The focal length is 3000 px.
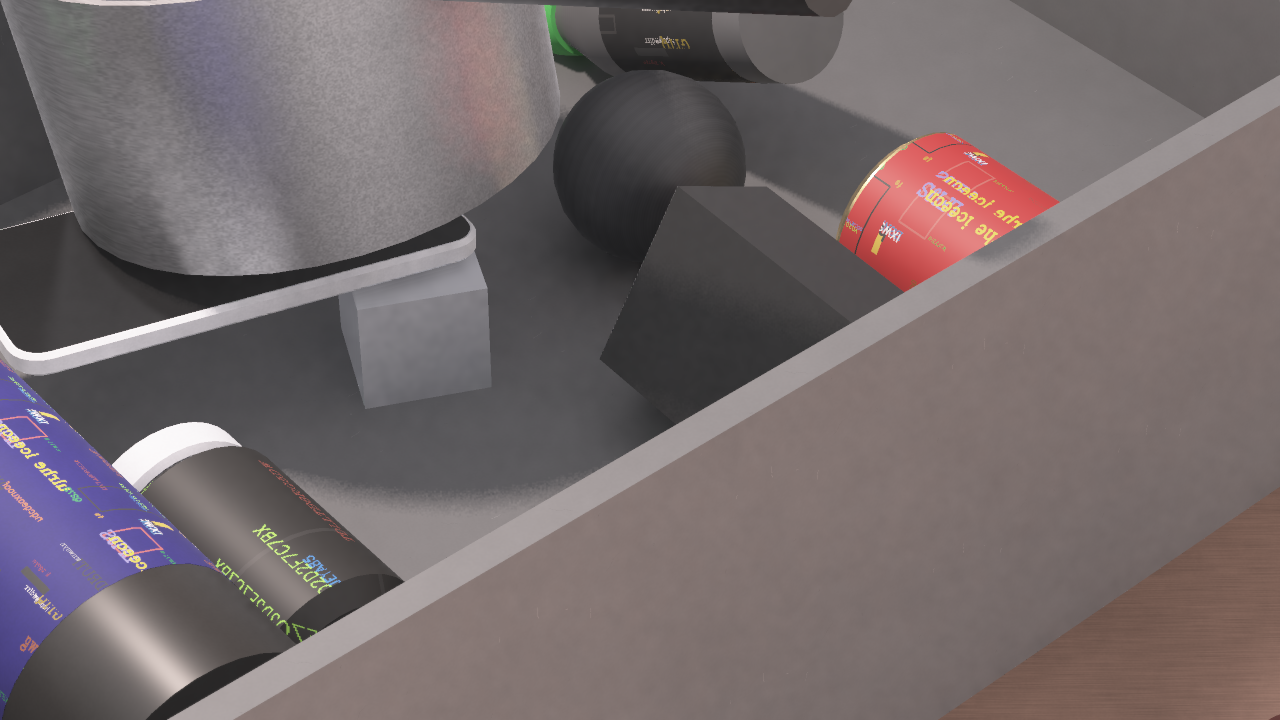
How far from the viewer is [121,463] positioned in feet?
2.911

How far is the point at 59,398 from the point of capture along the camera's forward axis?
99.4cm

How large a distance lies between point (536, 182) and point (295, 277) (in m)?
0.153

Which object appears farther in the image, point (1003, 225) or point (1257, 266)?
point (1003, 225)

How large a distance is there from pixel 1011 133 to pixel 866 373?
0.359 meters

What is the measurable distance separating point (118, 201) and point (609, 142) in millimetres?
171

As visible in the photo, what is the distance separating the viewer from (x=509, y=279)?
1041mm

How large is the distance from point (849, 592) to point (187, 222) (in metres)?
0.245

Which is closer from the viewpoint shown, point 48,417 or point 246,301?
point 48,417

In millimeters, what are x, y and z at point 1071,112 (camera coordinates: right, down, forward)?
(160, -92, 1115)

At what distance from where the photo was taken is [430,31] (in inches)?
35.53

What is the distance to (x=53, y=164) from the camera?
1079 mm

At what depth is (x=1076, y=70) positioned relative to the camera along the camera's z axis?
1.135m

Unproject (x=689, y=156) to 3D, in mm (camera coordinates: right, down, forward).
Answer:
(17, -68, 1005)

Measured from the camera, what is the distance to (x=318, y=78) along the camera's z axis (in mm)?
890

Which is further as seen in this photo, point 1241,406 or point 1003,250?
point 1241,406

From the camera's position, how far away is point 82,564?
2.483 ft

